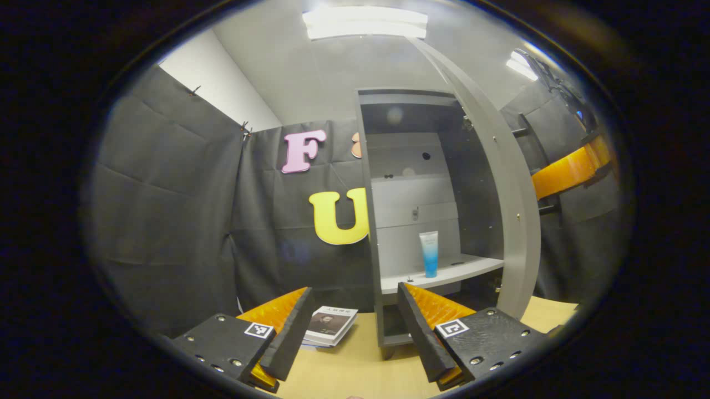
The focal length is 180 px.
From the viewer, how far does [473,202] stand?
1.789 ft

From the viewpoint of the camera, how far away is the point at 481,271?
36.0 cm

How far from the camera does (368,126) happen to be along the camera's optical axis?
702 mm

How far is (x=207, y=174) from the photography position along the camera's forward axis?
740 millimetres

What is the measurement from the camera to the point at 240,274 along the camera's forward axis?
2.753 ft

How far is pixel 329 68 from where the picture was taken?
5.296 feet

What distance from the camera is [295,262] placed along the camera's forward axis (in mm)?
903

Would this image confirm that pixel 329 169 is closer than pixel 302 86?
Yes

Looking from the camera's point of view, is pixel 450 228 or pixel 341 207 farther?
pixel 341 207

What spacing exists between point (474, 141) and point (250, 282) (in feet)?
4.471

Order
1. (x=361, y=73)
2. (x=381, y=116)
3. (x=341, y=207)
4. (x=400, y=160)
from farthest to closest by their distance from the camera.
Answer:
(x=361, y=73), (x=341, y=207), (x=400, y=160), (x=381, y=116)

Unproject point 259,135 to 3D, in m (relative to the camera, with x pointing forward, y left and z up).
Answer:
(1.122, 0.711, 0.572)

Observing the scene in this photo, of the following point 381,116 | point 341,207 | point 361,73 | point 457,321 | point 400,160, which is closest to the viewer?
point 457,321

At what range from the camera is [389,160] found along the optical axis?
30.68 inches

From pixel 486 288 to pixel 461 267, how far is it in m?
0.139

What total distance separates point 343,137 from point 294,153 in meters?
0.350

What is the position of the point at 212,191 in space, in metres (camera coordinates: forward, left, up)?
(0.767, 0.799, 0.068)

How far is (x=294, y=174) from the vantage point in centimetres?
104.3

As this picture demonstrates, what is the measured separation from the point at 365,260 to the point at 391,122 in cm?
76.9

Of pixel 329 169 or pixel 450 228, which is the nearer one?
pixel 450 228

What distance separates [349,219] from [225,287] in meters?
0.863

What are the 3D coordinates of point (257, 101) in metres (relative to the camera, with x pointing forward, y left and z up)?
(1.785, 1.307, 1.550)

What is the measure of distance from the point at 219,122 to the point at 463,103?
1357mm
